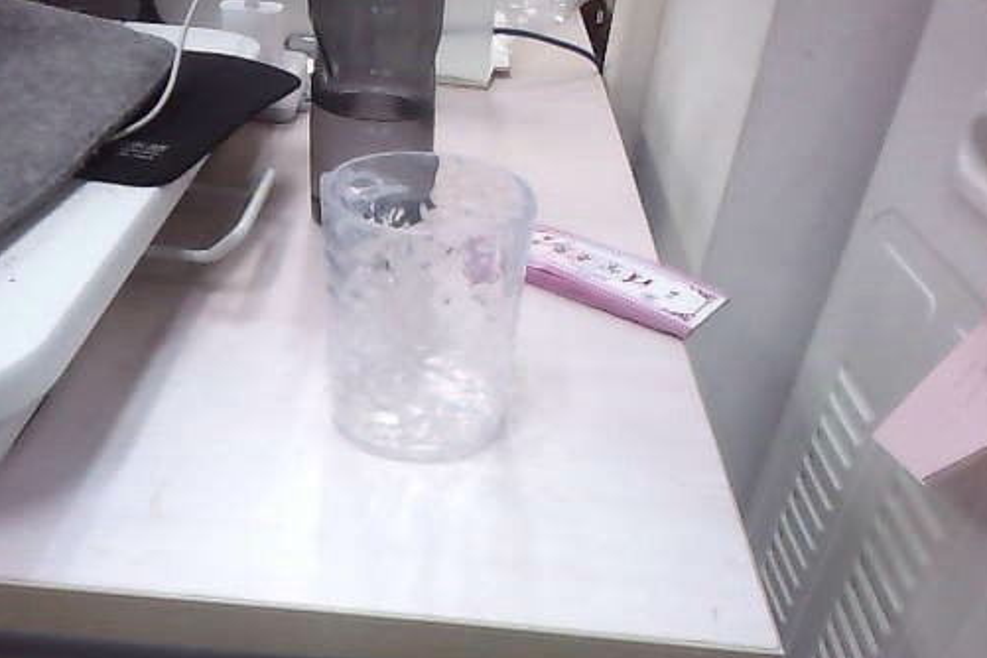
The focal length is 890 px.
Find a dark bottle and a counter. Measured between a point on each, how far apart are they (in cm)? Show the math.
Dark bottle: at (377, 40), depth ≈ 47.4 cm
Counter: at (259, 544), depth ≈ 31.5 cm
Offset across the image ≈ 24.7 cm
Depth offset = 47.4 - 31.5 = 15.9 cm
Straight-line distance = √(offset across the image² + depth offset²) = √(24.7² + 15.9²) = 29.4 cm
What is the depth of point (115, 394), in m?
0.379
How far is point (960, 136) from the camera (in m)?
0.382
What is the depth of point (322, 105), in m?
0.501
